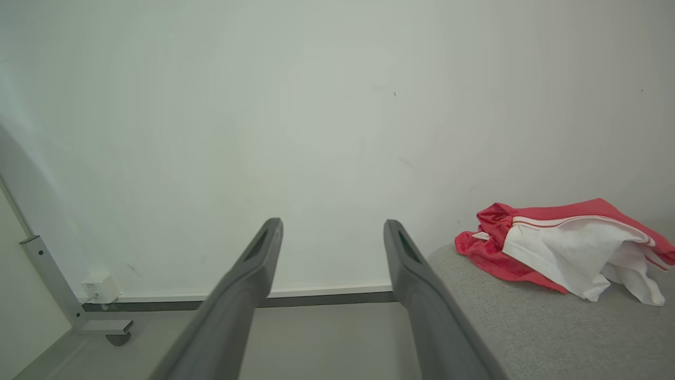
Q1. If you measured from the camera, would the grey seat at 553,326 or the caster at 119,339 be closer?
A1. The grey seat.

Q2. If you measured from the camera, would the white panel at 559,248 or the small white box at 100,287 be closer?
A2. The white panel.

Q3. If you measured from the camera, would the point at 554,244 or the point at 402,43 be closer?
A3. The point at 554,244.

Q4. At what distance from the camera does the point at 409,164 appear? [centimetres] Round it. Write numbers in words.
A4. Sixty-three centimetres.

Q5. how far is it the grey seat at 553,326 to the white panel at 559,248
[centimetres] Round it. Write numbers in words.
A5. Nine centimetres.

